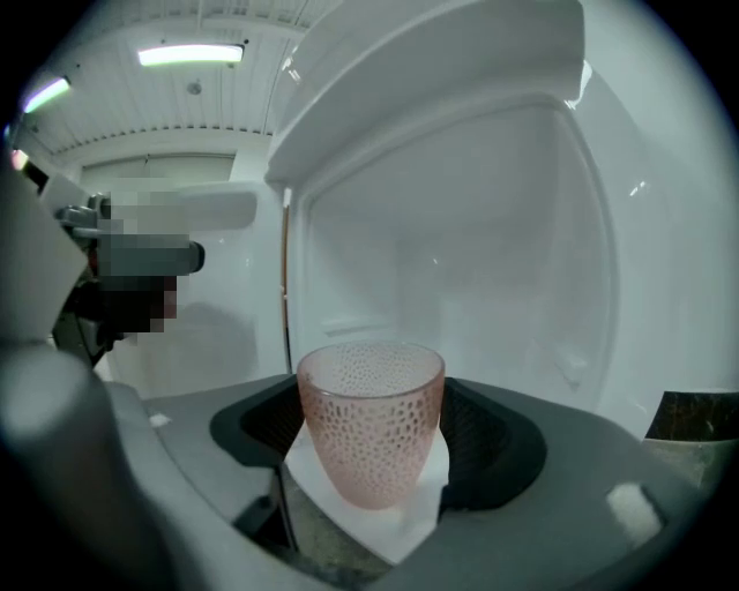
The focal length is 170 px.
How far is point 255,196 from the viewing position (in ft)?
0.571

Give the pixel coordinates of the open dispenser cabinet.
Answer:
[485, 255]

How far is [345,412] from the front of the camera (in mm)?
65

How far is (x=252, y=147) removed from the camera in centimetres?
208.1

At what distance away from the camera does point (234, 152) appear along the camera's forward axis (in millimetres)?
2008

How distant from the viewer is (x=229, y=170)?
2071 mm
